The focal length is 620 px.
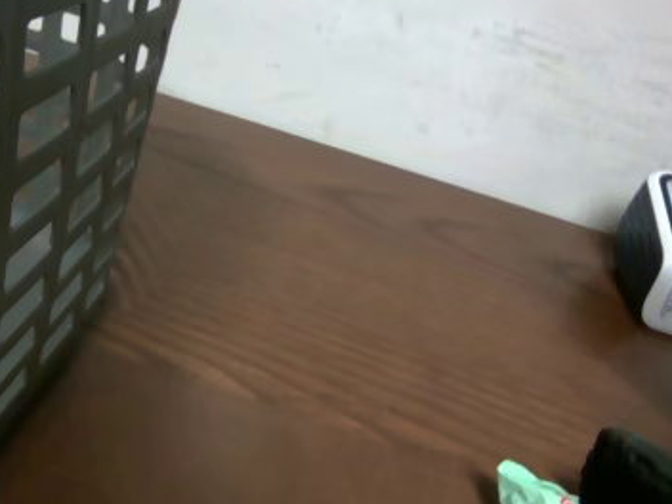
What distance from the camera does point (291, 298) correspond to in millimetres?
399

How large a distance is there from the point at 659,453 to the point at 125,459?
23.9 cm

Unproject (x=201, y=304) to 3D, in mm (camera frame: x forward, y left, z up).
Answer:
(369, 82, -32)

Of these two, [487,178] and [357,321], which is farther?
[487,178]

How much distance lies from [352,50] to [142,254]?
29.3 centimetres

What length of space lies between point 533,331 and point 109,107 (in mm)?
337

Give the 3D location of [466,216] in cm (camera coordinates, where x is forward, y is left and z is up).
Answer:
(56.8, -11.6, 3.2)

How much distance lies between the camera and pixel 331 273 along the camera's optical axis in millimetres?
435

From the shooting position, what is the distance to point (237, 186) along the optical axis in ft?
1.642

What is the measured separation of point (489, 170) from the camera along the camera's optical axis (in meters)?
0.610

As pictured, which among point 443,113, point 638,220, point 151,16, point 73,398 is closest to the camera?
point 151,16

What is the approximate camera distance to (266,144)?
578mm

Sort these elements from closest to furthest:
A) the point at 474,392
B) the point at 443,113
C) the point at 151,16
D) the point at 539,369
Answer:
the point at 151,16, the point at 474,392, the point at 539,369, the point at 443,113

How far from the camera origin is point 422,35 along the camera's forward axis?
55.6cm

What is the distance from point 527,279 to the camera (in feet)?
1.650

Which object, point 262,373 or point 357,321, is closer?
point 262,373

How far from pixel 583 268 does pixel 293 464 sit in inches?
13.83

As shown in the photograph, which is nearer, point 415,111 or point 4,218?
point 4,218

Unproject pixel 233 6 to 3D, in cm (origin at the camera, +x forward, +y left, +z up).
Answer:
(56.4, 9.5, 22.7)

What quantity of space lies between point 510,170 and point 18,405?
48.6 centimetres

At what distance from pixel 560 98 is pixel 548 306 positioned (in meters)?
0.203

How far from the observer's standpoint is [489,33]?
0.548 meters

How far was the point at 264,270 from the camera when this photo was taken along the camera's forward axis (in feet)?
1.367
